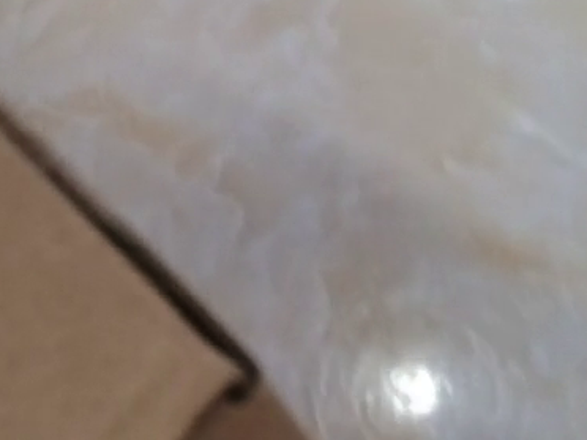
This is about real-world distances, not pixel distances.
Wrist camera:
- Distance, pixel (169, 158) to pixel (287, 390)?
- 0.068 meters.
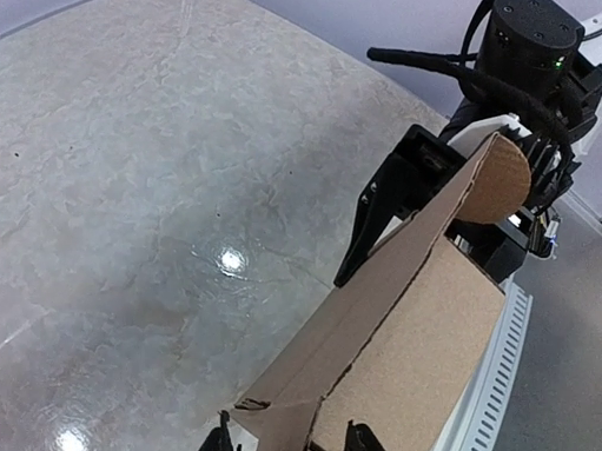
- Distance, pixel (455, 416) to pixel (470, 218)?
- 0.273 meters.
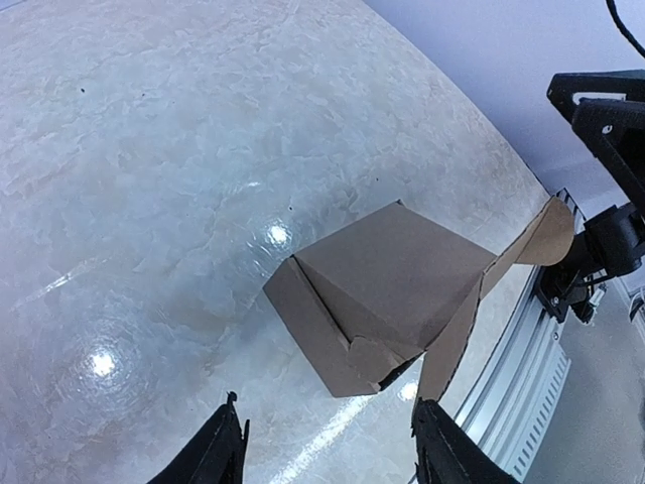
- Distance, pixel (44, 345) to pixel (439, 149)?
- 0.468 meters.
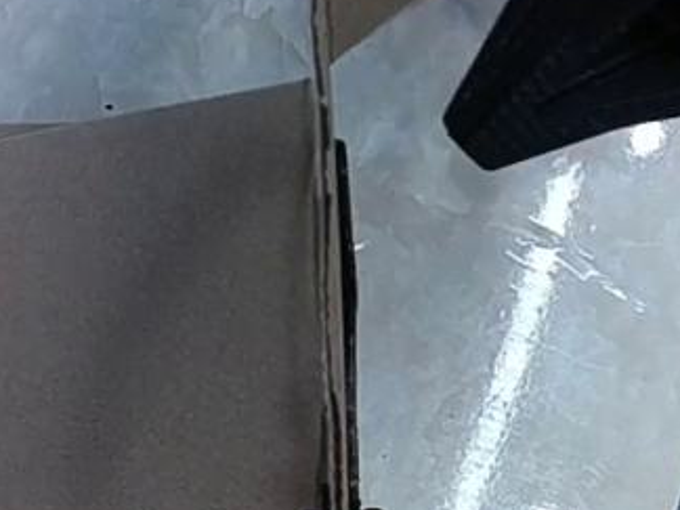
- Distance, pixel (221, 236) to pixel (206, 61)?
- 0.123 meters.
